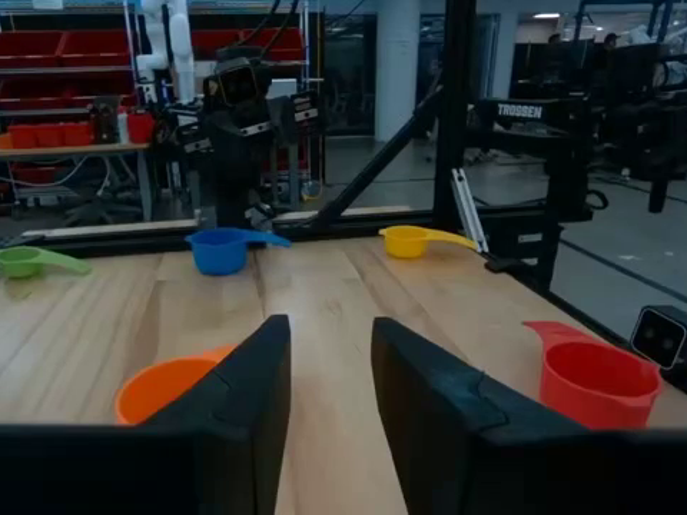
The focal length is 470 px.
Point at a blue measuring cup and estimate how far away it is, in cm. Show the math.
Position in the image: (219, 243)
Edge pixels: (236, 229), (242, 267)
Apparent size = √((242 - 236)² + (267 - 229)²) = 38 px
True size ≈ 5.7 cm
Depth = focal length × true size / apparent size = 470 × 5.7 / 38 = 70.5 cm
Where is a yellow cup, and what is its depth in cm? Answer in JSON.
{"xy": [407, 238], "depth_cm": 71.3}
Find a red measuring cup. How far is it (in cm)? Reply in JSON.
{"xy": [586, 364], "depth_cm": 37.2}
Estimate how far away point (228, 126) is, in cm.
54.9
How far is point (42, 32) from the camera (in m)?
3.820
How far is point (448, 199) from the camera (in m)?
0.785
